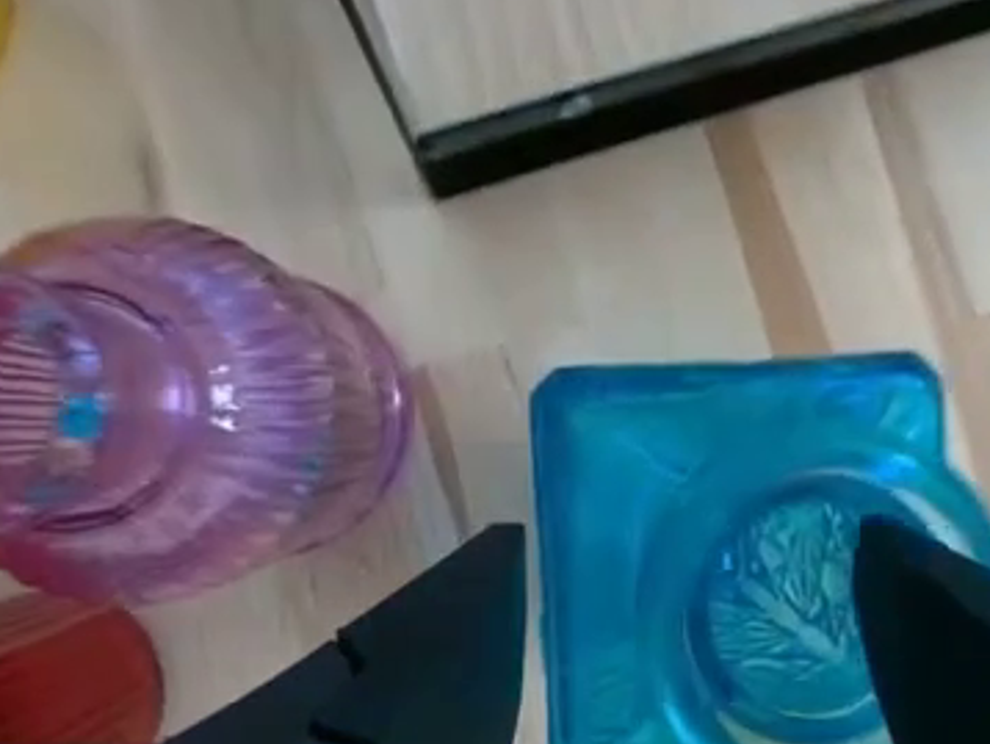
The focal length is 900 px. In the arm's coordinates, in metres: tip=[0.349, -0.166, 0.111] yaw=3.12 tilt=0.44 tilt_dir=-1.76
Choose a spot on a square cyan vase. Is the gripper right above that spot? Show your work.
Square cyan vase: pixel (714, 468)
Where the gripper would land: (679, 542)
Offset right in the image ~ 0.006 m
Offset up in the image ~ 0.010 m
Image right, in the arm's axes = (cos(yaw), sin(yaw)) = (cos(3.12), sin(3.12)) = (-1.000, 0.022)
Image up, in the arm's axes = (-sin(yaw), cos(yaw)) = (-0.022, -1.000)
Move = offset right * image right + offset up * image up = 0.006 * (-1.000, 0.022) + 0.010 * (-0.022, -1.000) = (-0.006, -0.010) m
Goal = tip + move = (0.349, -0.166) + (-0.006, -0.010) = (0.343, -0.176) m
Length of the move = sqrt((-0.006)**2 + (-0.010)**2) = 0.012 m
Lined up (within 0.02 m)? 0.012 < 0.02, so yes
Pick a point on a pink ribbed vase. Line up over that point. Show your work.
Pink ribbed vase: pixel (111, 405)
Where the gripper would land: (679, 542)
Offset right in the image ~ -0.068 m
Offset up in the image ~ 0.018 m
Image right, in the arm's axes = (cos(yaw), sin(yaw)) = (cos(3.12), sin(3.12)) = (-1.000, 0.022)
Image up, in the arm's axes = (-sin(yaw), cos(yaw)) = (-0.022, -1.000)
Move = offset right * image right + offset up * image up = -0.068 * (-1.000, 0.022) + 0.018 * (-0.022, -1.000) = (0.068, -0.019) m
Goal = tip + move = (0.349, -0.166) + (0.068, -0.019) = (0.417, -0.185) m
Length of the move = sqrt(0.068**2 + (-0.019)**2) = 0.071 m
Lined up before moving (within 0.02 m)? 0.071 >= 0.02, so no
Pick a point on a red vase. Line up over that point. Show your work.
Red vase: pixel (26, 676)
Where the gripper would land: (679, 542)
Offset right in the image ~ -0.118 m
Offset up in the image ~ -0.030 m
Image right, in the arm's axes = (cos(yaw), sin(yaw)) = (cos(3.12), sin(3.12)) = (-1.000, 0.022)
Image up, in the arm's axes = (-sin(yaw), cos(yaw)) = (-0.022, -1.000)
Move = offset right * image right + offset up * image up = -0.118 * (-1.000, 0.022) + (-0.030) * (-0.022, -1.000) = (0.119, 0.027) m
Goal = tip + move = (0.349, -0.166) + (0.119, 0.027) = (0.468, -0.139) m
Length of the move = sqrt(0.119**2 + 0.027**2) = 0.122 m
Lined up before moving (within 0.02 m)? 0.122 >= 0.02, so no
